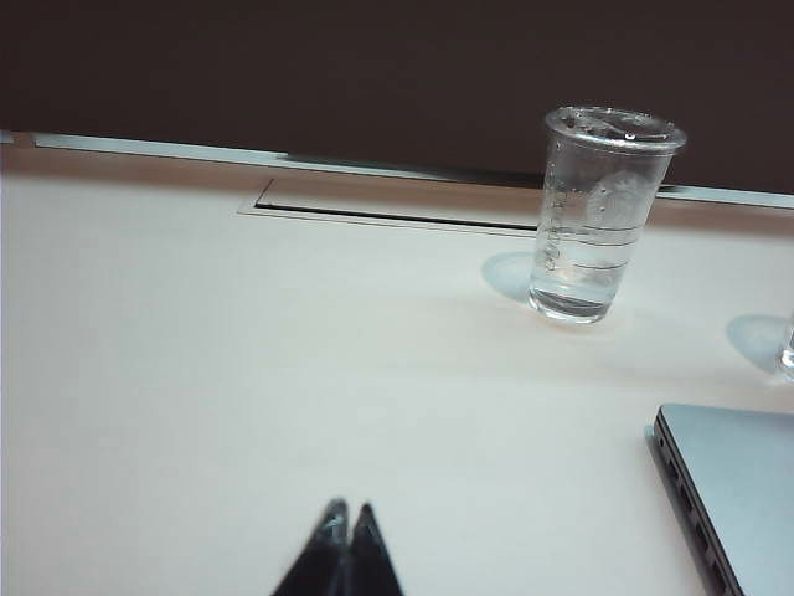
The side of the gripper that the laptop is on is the right.
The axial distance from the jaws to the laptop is six inches.
